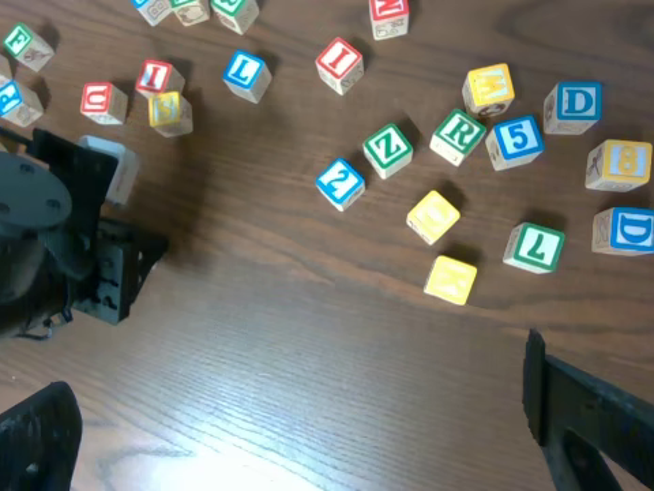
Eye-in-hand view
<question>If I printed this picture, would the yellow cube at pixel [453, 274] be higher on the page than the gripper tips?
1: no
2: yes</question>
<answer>2</answer>
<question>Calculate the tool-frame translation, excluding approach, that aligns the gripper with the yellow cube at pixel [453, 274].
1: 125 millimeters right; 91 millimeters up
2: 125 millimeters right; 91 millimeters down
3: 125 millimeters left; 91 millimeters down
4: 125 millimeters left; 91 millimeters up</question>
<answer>2</answer>
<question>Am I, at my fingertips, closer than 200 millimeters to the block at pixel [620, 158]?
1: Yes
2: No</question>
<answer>2</answer>
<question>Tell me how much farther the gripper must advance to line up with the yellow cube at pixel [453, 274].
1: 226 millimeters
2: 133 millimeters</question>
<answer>1</answer>
